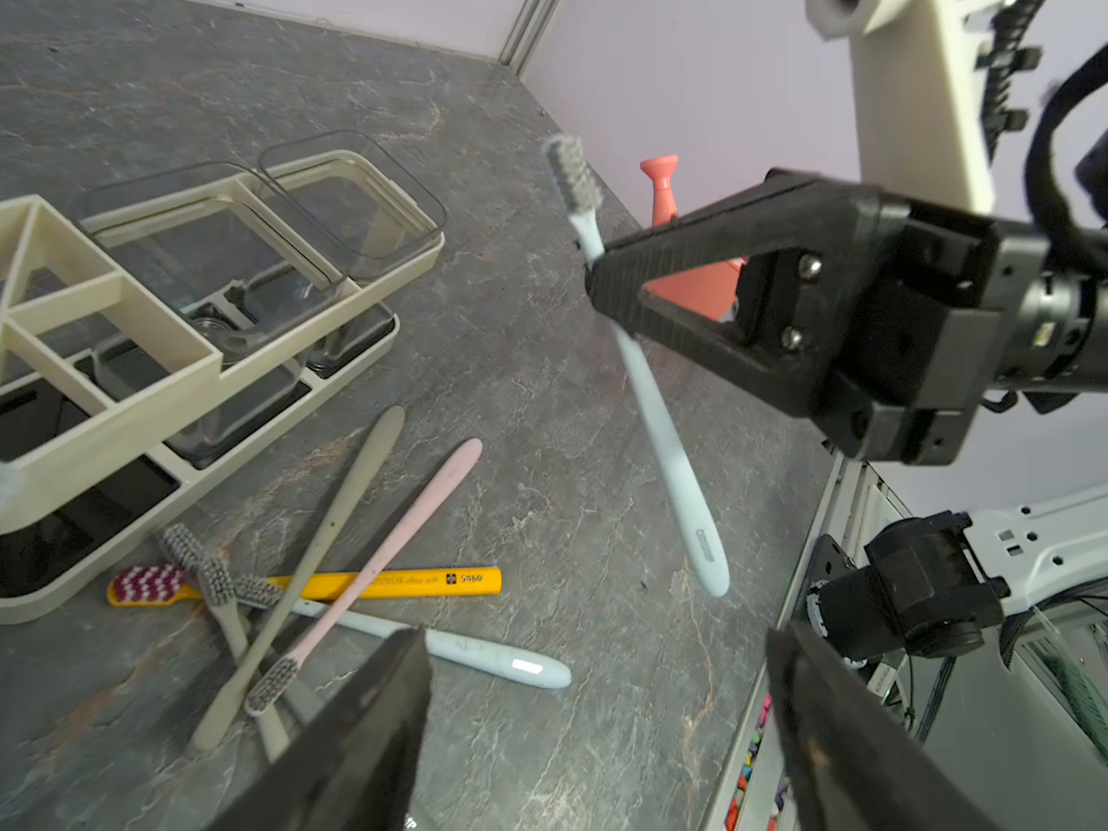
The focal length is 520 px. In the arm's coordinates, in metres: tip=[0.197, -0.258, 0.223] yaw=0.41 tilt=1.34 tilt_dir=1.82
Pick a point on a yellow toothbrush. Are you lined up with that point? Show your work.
Yellow toothbrush: at (405, 582)
Going straight down, the gripper lands at: (312, 822)
Offset right in the image ≈ 0.011 m
Offset up in the image ≈ 0.093 m
Image right, in the arm's axes = (cos(yaw), sin(yaw)) = (cos(0.41), sin(0.41)) = (0.917, 0.399)
Image up, in the arm's axes = (-sin(yaw), cos(yaw)) = (-0.399, 0.917)
Move = offset right × image right + offset up × image up = 0.011 × (0.917, 0.399) + 0.093 × (-0.399, 0.917) = (-0.027, 0.090) m
Goal = tip + move = (0.197, -0.258) + (-0.027, 0.090) = (0.170, -0.168) m
Distance to move = √((-0.027)² + 0.090²) = 0.094 m
Lined up (within 0.02 m)? 0.094 ≥ 0.02, so no
